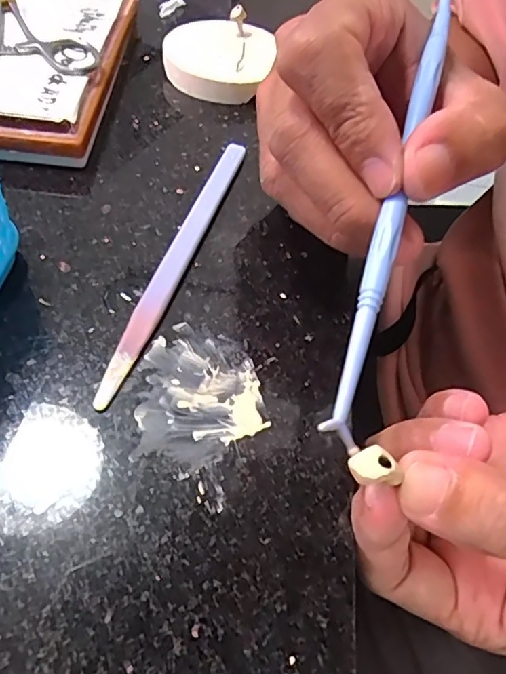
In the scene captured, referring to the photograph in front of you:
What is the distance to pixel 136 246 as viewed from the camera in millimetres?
199

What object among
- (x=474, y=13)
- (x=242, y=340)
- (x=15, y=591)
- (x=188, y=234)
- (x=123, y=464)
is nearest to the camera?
(x=15, y=591)

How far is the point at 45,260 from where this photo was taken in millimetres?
190

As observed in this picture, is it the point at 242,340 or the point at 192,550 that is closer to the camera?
the point at 192,550

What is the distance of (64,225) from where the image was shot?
20.2cm

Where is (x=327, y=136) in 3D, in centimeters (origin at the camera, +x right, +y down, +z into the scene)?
(2.1, -5.7, 14.6)

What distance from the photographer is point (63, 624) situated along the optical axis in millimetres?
127

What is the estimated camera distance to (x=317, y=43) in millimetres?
130

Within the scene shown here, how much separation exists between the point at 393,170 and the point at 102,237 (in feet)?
0.374

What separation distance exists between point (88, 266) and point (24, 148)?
0.065m

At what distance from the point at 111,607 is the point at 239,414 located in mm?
62

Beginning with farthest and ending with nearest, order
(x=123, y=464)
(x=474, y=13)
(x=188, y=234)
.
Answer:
(x=474, y=13)
(x=188, y=234)
(x=123, y=464)

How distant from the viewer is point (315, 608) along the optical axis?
0.137 metres

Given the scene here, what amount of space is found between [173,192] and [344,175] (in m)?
0.096

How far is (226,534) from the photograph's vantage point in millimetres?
144

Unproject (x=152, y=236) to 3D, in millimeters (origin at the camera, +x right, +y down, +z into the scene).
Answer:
(-40, -40, 204)

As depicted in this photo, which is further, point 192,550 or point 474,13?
point 474,13

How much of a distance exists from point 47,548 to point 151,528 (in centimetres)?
2.7

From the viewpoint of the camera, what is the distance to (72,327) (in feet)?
0.574

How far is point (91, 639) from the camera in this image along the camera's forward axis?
0.126 metres

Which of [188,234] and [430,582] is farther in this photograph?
[188,234]

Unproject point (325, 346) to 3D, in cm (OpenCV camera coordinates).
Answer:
(2.5, 0.3, 18.4)

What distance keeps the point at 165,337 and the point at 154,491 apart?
52 mm
